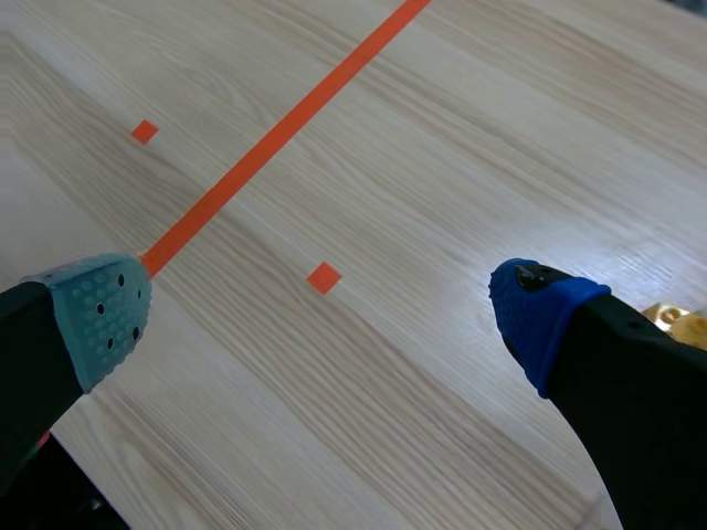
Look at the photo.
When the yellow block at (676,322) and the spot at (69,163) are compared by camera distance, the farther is the spot at (69,163).
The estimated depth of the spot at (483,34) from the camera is 39.2 cm.
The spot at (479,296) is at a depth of 31.6 cm.
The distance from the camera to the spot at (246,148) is 36.9 cm.
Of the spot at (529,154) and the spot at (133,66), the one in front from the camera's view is the spot at (529,154).
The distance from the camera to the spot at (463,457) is 28.2 cm.
